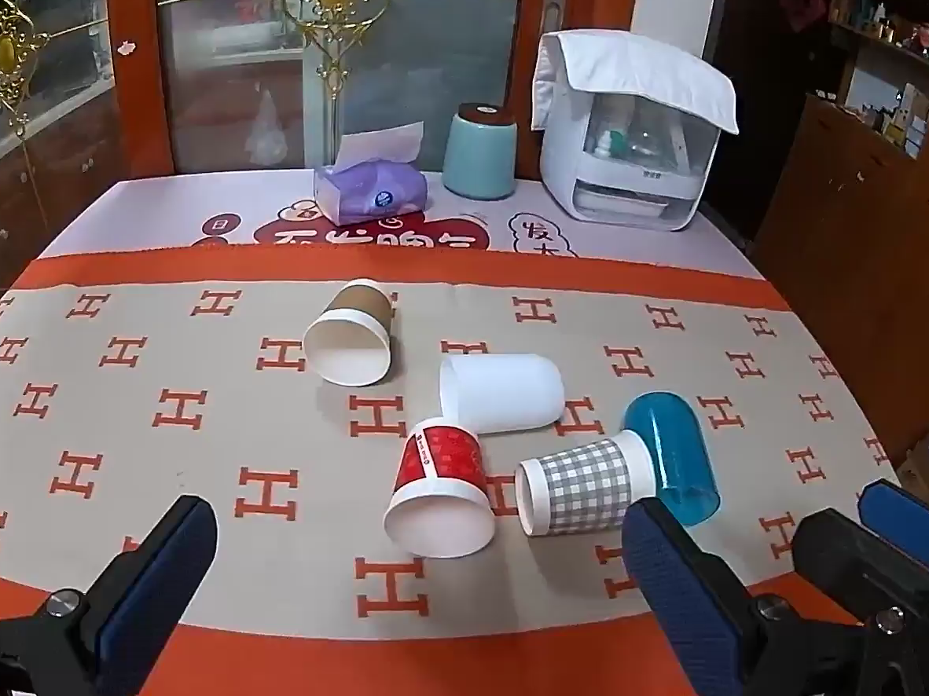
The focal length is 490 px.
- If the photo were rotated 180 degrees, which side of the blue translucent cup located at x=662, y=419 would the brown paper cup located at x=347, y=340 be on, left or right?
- Right
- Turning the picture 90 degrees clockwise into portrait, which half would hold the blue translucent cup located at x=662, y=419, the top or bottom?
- Bottom
